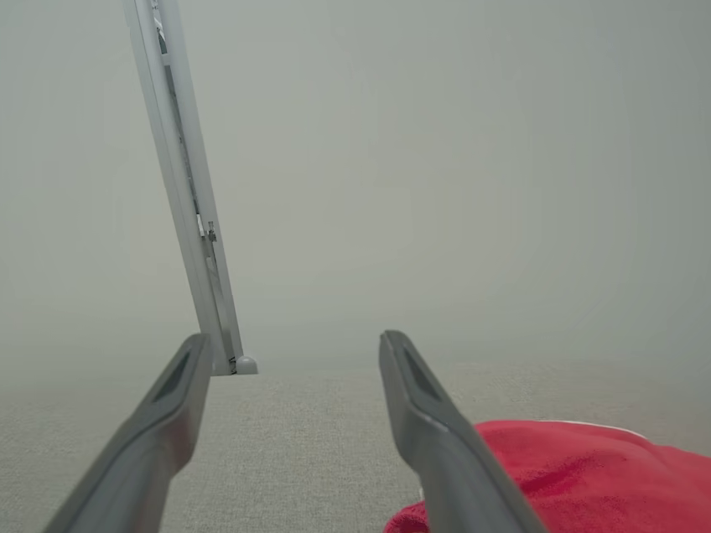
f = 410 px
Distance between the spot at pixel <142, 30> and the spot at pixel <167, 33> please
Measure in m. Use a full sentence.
In the real scene, the spot at pixel <142, 30> and the spot at pixel <167, 33> are separated by 0.037 metres, point to point.
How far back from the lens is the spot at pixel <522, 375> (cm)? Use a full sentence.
In camera coordinates, the spot at pixel <522, 375> has a depth of 43.3 centimetres.
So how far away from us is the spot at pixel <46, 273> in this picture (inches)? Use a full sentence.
The spot at pixel <46, 273> appears at a camera distance of 27.1 inches.
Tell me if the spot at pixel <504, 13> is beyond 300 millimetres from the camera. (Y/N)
Y.
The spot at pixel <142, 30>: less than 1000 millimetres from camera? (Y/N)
Y.
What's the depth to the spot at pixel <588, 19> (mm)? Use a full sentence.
In camera coordinates, the spot at pixel <588, 19> has a depth of 621 millimetres.
